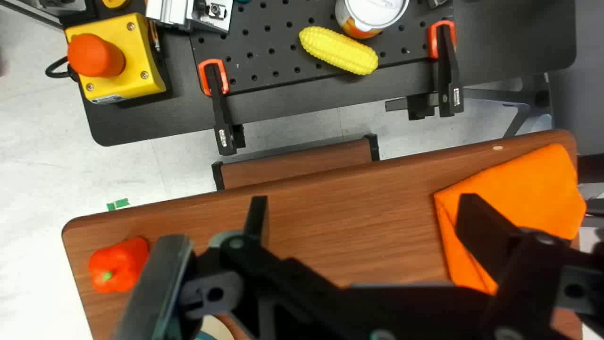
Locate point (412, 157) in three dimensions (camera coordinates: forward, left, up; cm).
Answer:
(41.6, -13.0, 1.7)

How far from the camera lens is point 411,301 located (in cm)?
9.1

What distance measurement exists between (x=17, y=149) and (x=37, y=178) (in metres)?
0.10

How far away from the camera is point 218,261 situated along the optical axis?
0.11 meters

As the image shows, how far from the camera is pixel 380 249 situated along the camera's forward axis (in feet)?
1.38

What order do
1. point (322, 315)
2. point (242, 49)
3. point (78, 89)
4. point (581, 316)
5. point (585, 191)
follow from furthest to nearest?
point (78, 89), point (585, 191), point (242, 49), point (581, 316), point (322, 315)

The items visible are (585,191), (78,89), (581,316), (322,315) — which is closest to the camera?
(322,315)

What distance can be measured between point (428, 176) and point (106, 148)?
1.06 m

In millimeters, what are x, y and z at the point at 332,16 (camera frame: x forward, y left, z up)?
(403, -33, 181)

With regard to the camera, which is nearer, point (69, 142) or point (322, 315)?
point (322, 315)

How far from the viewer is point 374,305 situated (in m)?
0.08

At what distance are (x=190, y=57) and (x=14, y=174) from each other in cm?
107.3

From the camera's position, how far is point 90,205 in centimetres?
115.4

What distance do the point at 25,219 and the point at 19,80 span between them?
448mm

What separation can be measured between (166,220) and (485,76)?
42.1 cm

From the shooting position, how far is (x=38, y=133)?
109.7cm

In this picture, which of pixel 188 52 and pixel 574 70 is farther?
pixel 574 70

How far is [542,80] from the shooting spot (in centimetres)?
110.9

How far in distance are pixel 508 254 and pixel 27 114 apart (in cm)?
135.7

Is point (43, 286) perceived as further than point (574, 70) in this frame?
Yes

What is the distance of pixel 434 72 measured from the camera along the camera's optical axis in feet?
1.41

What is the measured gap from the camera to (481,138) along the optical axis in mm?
1234

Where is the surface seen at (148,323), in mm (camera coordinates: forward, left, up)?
(81, 36, -35)
